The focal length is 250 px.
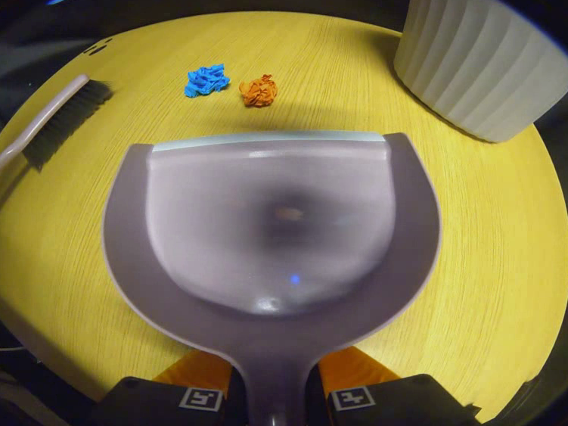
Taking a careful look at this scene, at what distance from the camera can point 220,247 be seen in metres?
0.15

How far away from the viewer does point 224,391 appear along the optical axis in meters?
0.07

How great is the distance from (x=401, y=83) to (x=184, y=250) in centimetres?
30.8

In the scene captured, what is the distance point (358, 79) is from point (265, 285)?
0.26 meters

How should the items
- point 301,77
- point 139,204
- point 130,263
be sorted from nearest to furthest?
point 130,263
point 139,204
point 301,77

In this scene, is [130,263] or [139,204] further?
[139,204]

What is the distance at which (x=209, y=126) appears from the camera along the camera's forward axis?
19.6cm

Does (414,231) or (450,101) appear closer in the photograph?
(414,231)

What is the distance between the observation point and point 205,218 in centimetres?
16.0

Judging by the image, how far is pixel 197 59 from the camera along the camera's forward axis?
9.78 inches

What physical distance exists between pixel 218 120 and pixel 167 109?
0.07m

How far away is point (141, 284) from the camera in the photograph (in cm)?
12.0

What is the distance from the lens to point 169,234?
0.16 metres

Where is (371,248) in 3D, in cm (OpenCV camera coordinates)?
(5.9, 2.7, 15.4)

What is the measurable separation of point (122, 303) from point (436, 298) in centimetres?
23.2

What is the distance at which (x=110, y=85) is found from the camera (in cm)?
24.0

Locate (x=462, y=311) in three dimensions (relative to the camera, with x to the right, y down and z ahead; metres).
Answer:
(0.142, 0.085, 0.136)

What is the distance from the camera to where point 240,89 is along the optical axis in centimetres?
19.6

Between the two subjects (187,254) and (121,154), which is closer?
(187,254)

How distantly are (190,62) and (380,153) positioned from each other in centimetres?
27.5

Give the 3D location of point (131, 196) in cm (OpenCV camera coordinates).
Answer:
(-10.9, -1.5, 14.9)

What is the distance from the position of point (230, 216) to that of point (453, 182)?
19.4 centimetres

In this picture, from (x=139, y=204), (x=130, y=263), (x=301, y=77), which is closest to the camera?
(x=130, y=263)
